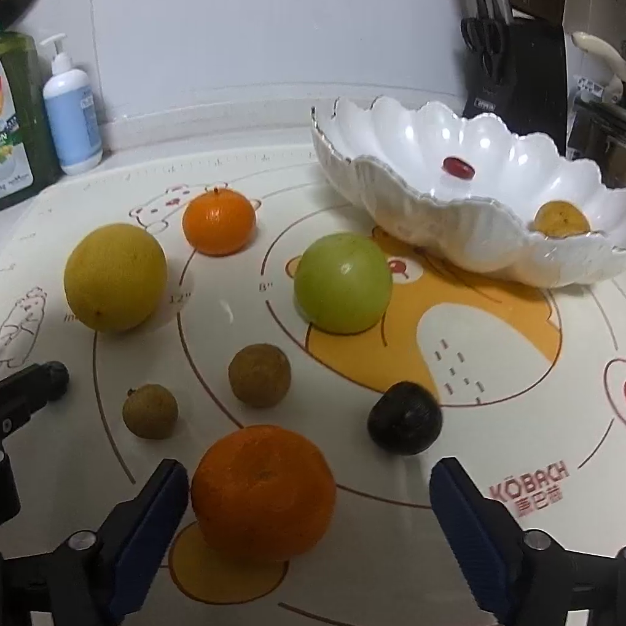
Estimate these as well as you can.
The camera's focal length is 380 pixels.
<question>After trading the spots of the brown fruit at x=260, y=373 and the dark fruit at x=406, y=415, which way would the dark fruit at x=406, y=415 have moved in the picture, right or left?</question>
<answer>Left</answer>
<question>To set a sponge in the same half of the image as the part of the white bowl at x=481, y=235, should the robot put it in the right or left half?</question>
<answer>Right</answer>
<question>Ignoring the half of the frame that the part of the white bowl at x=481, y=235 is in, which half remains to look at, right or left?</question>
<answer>Left</answer>
